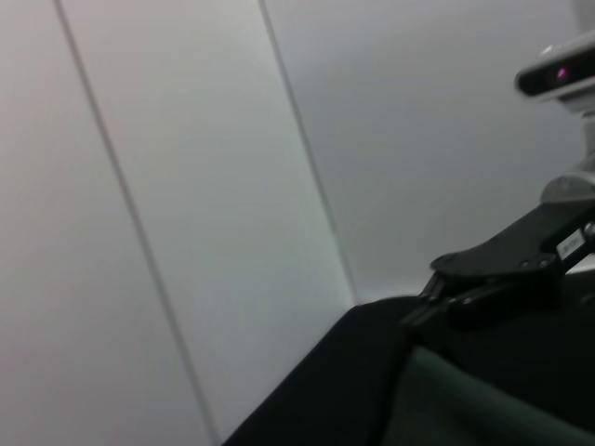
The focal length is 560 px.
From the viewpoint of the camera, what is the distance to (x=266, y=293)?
718 millimetres

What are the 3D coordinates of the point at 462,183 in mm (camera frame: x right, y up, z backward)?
(234, 58, -778)

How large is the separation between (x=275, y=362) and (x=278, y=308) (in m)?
0.068

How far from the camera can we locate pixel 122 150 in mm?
533

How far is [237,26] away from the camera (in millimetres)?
724

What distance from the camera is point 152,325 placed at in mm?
545

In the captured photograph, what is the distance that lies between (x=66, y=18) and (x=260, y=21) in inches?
13.08

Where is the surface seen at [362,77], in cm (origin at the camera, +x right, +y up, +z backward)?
(9.6, 20.3, -77.7)

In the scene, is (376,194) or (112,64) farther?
(376,194)

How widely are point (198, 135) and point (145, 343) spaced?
0.237 meters

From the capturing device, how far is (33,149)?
45.3cm

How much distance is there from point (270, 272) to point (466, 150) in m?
0.309

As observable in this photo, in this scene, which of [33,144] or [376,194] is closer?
[33,144]

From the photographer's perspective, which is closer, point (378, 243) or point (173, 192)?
point (173, 192)

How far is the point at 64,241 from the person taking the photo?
471 mm

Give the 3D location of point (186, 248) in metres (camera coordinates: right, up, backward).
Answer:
(-0.111, -0.024, -0.597)

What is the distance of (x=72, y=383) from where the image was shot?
0.462 meters

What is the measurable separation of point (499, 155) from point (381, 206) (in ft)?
0.574

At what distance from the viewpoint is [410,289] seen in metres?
0.857

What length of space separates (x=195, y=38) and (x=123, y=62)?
0.117 metres

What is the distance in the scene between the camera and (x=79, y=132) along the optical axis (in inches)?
19.41
